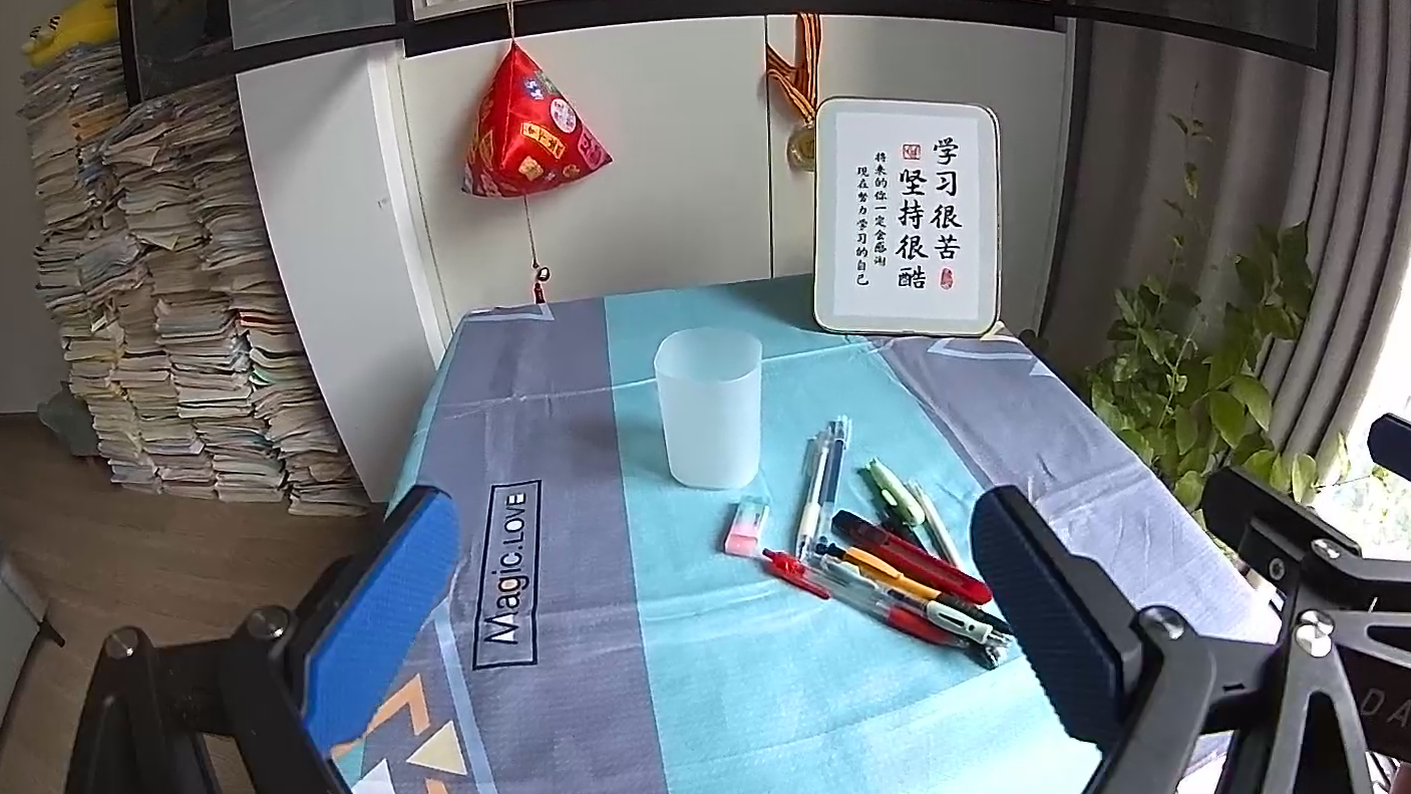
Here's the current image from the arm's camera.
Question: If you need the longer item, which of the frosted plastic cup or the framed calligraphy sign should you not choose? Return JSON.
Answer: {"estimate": "the frosted plastic cup"}

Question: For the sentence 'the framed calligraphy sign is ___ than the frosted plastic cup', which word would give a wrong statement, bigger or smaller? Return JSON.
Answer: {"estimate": "smaller"}

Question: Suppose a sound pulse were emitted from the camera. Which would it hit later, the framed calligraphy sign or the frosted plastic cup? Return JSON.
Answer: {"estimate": "the framed calligraphy sign"}

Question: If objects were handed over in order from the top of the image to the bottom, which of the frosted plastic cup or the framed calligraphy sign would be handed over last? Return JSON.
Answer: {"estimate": "the frosted plastic cup"}

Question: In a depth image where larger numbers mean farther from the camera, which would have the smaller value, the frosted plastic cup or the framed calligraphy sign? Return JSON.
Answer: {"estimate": "the frosted plastic cup"}

